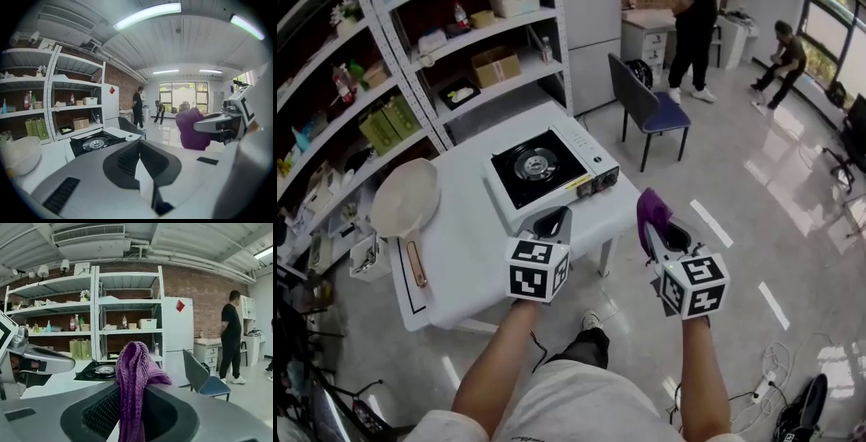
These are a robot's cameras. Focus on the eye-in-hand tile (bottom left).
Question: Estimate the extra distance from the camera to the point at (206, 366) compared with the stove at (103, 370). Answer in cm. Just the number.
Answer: 124

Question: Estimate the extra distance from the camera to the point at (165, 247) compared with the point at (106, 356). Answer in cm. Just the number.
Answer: 42

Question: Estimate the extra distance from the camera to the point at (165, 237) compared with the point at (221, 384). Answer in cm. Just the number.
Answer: 74

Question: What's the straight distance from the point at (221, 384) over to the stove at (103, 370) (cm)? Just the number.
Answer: 128

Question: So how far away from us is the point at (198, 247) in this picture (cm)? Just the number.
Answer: 186

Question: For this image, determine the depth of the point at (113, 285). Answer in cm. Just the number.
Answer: 179

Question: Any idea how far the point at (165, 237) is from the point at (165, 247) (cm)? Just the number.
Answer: 35

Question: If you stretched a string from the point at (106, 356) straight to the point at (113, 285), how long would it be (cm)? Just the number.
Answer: 128

